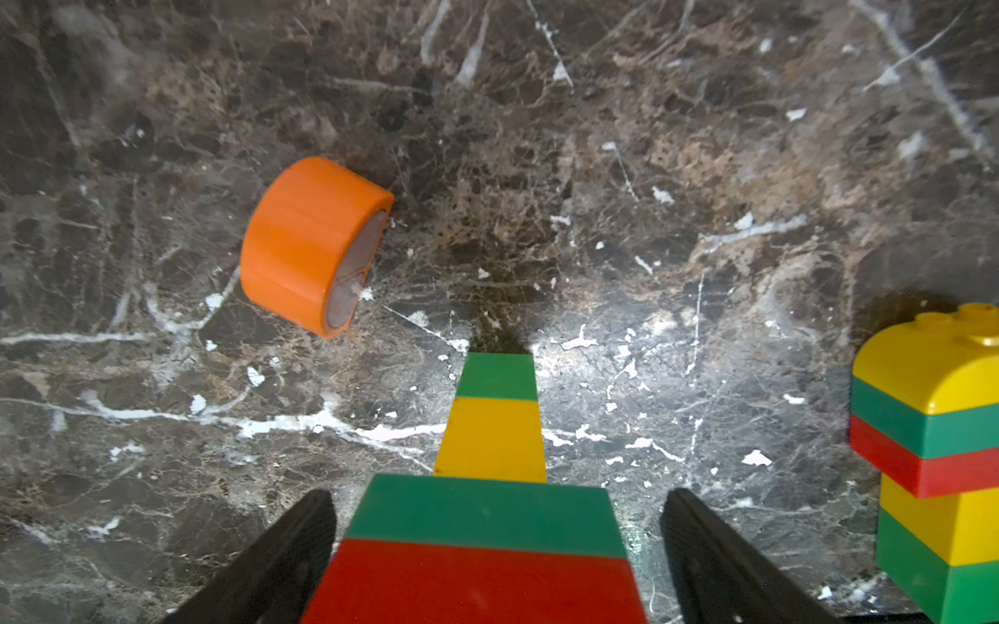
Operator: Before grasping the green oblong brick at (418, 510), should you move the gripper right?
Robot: no
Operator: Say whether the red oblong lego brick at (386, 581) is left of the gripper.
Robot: yes
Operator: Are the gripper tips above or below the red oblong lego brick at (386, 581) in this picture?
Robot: above
